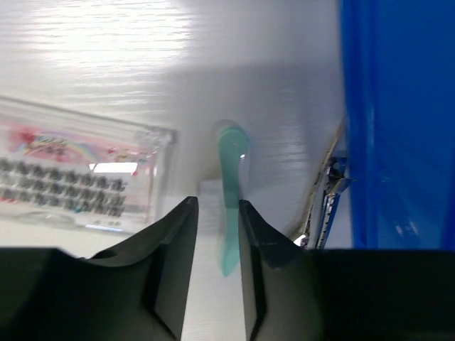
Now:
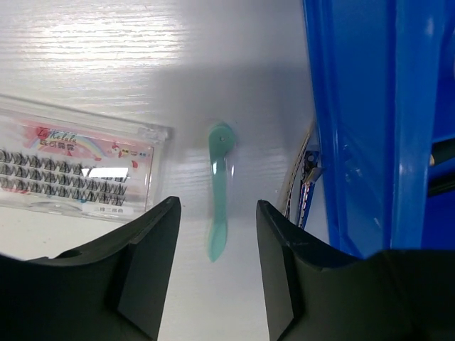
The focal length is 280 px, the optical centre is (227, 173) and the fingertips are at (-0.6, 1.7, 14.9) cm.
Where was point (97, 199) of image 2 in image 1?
[92, 209]
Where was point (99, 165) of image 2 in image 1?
[93, 172]
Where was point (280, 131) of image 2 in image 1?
[302, 135]
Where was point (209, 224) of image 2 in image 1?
[220, 237]
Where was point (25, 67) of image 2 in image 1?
[5, 60]
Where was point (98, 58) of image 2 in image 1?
[88, 49]
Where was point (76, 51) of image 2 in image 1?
[62, 40]
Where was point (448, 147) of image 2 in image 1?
out of view
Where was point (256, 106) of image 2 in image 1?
[275, 106]
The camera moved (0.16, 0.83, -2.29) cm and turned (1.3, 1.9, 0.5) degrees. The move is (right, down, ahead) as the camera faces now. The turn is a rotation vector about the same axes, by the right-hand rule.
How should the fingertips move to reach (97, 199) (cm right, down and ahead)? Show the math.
In image 1: (92, 209)
Lens distortion: small
With the camera's turn undone = (92, 209) rotated by (-1.3, -1.9, -0.5) degrees = (80, 217)
Parallax in y = 217 − 199 = 18 px
Pixels from centre = 217 − 173 = 44 px
Depth = (focal length × move down − pixels from centre × move ahead) / parallax = (280 × 0.83 − 44 × (-2.29)) / 18 = (232.4 − (-100.76)) / 18 = 333.16 / 18 = 18.5 cm
Right of the camera = (x − centre x) × depth / focal length = (97 − 227) × 18.5 / 280 = -8.6 cm
Down from the camera = (y − centre y) × depth / focal length = (199 − 173) × 18.5 / 280 = 1.7 cm
From the fingertips = (right, down, depth) − fingertips = (-8.6, 1.7, 18.5) − (-0.6, 1.7, 14.9) = (-8.0, 0.0, 3.6) cm
Would closing now pinch that exact spot? no
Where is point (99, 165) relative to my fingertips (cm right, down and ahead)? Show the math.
In image 1: (93, 172)
Lens distortion: small
With the camera's turn undone = (93, 172) rotated by (-1.3, -1.9, -0.5) degrees = (81, 180)
Parallax in x = 81 − 99 = -18 px
Pixels from centre = 81 − 227 = -146 px
Depth = (focal length × move right − pixels from centre × move ahead) / parallax = (280 × 0.16 − (-146) × (-2.29)) / (-18) = (44.8 − 334.34) / (-18) = -289.54 / (-18) = 16.1 cm
Right of the camera = (x − centre x) × depth / focal length = (99 − 227) × 16.1 / 280 = -7.4 cm
Down from the camera = (y − centre y) × depth / focal length = (165 − 173) × 16.1 / 280 = -0.5 cm
From the fingertips = (right, down, depth) − fingertips = (-7.4, -0.5, 16.1) − (-0.6, 1.7, 14.9) = (-6.8, -2.2, 1.2) cm
Would closing now pinch that exact spot? no
